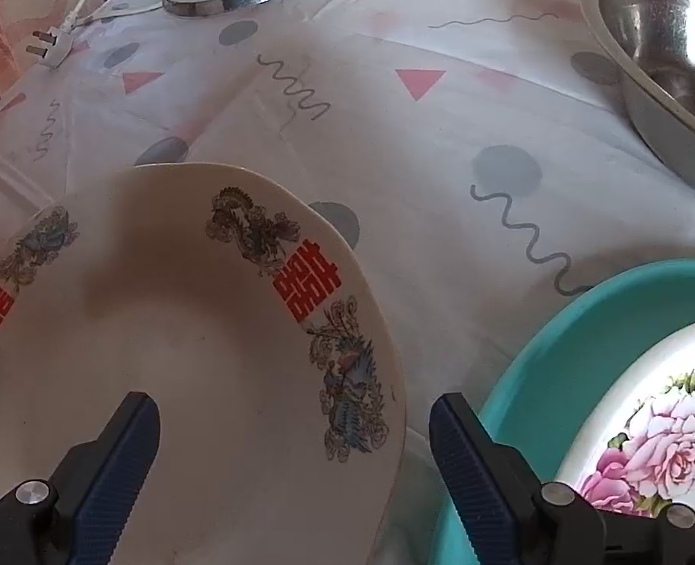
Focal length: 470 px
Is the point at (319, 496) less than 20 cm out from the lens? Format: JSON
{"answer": true}

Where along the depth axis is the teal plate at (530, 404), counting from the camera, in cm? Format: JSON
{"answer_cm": 13.8}

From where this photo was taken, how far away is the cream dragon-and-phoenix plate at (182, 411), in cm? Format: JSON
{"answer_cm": 15.6}

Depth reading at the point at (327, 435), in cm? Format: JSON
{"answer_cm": 12.5}

